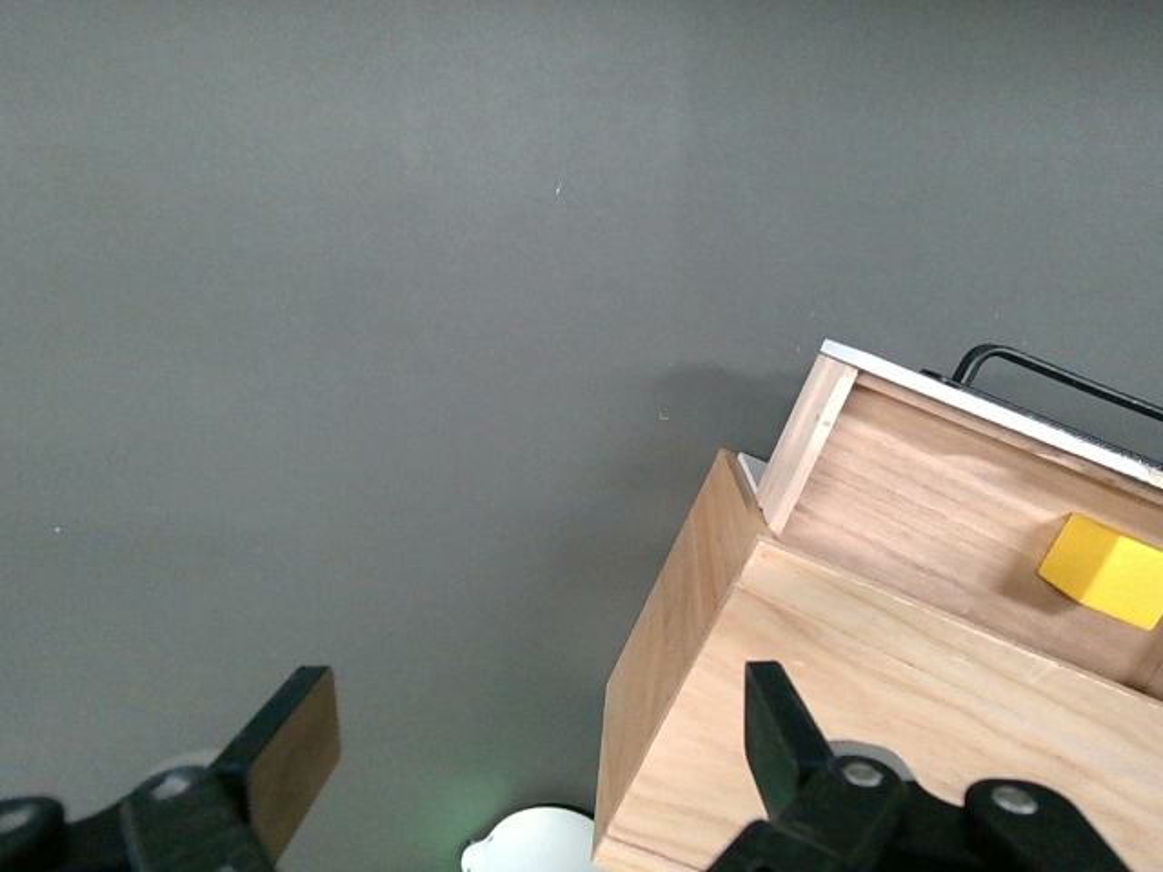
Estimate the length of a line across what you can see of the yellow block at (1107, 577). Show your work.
Physical span ≈ 4.7 cm
Endpoints: (1094, 607), (1125, 537)
Apparent span = √((1125 - 1094)² + (607 - 537)²) = 77 px
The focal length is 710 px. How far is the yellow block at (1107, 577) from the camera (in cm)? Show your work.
Distance = focal length · physical span / apparent span = 710 · 4.7 / 77 = 43.3 cm
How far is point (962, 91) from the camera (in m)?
0.52
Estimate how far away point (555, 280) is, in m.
0.58
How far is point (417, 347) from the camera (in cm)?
60.0
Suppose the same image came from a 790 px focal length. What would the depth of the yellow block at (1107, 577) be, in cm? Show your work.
Distance = focal length · physical span / apparent span = 790 · 4.7 / 77 = 48.2 cm
